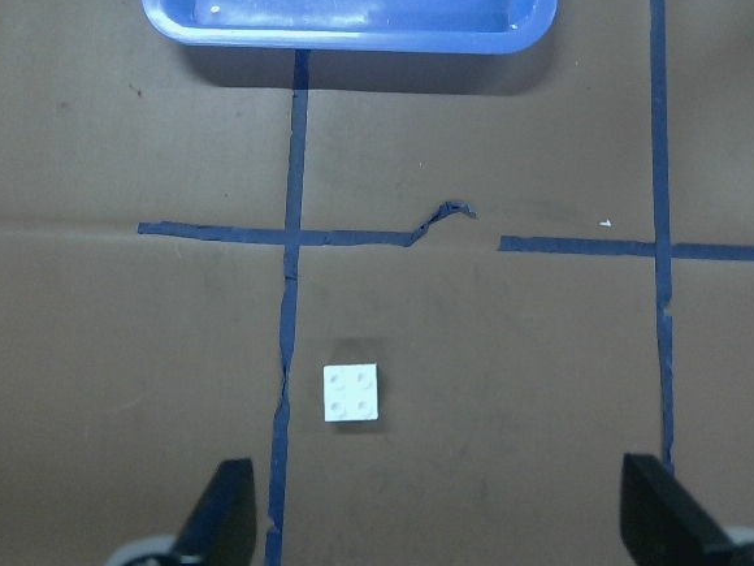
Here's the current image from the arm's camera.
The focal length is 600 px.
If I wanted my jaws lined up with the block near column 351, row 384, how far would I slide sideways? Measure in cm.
3.5 cm left
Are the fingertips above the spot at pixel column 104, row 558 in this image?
Yes
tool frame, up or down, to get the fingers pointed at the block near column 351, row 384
Down
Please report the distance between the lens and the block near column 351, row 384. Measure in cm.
Roughly 35.9 cm
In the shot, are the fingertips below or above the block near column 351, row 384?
Below
